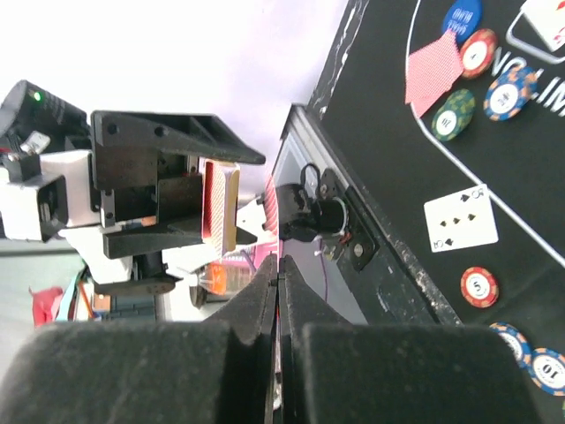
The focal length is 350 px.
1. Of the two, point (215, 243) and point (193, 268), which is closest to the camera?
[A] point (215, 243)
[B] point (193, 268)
A
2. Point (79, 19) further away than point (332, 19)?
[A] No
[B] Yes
A
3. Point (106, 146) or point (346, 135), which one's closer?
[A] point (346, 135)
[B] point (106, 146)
B
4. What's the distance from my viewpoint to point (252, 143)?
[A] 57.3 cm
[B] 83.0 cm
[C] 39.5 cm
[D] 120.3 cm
B
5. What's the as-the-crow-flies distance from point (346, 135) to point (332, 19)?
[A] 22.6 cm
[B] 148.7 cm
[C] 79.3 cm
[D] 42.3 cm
A
